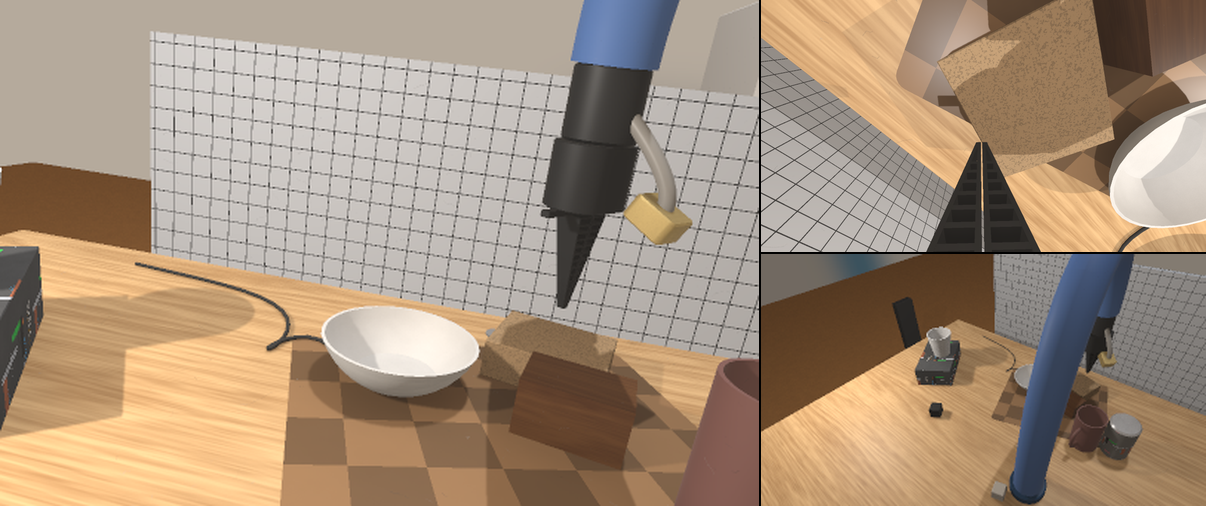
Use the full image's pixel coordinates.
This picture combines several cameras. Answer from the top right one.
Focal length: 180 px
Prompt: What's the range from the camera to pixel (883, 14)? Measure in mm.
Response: That's 128 millimeters.

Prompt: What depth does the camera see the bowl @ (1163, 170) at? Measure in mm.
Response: Roughly 186 millimeters from the viewpoint.

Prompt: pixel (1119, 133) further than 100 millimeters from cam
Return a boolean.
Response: true

